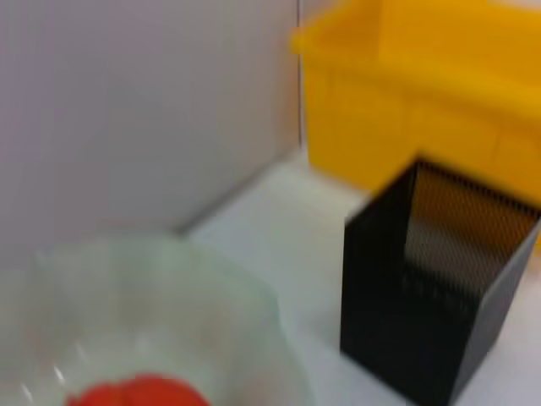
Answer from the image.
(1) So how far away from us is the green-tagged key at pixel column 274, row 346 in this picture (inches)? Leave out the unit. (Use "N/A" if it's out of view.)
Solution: N/A
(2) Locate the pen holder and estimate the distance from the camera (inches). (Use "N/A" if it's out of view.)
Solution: column 439, row 296, 9.3 in
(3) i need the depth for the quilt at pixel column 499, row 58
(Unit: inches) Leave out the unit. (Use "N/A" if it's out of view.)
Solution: N/A
